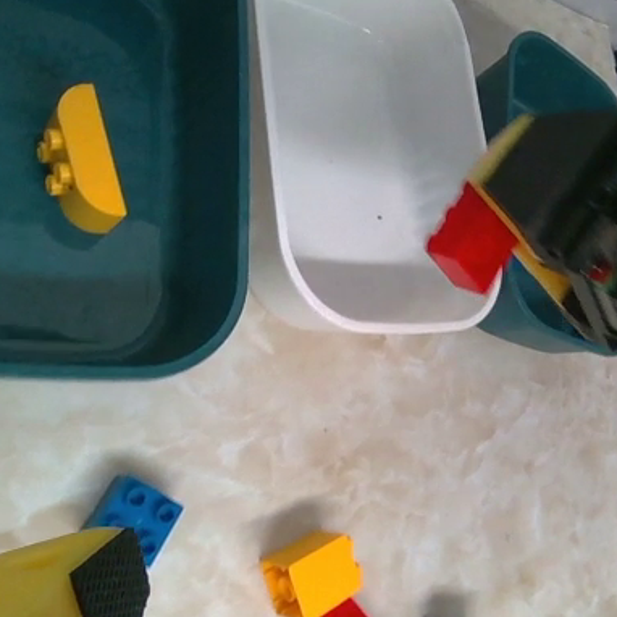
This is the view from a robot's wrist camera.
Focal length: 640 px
In a per-half count of items, which half's total, left or right, does the blue lego at pixel (134, 504) add to? Answer: left
Which side of the photo is the blue lego at pixel (134, 504) on, right or left? Answer: left
